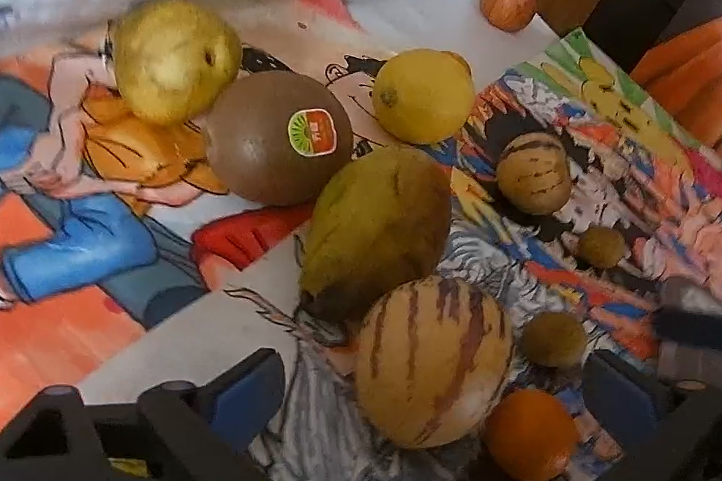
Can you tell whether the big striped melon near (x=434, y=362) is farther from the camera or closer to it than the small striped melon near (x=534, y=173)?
closer
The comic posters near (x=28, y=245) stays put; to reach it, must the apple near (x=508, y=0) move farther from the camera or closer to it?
closer
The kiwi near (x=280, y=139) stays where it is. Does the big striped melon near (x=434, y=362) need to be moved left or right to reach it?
left
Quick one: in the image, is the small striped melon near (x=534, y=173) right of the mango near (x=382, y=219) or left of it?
right
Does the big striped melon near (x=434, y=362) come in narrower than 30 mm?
no
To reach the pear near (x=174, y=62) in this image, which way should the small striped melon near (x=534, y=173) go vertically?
up
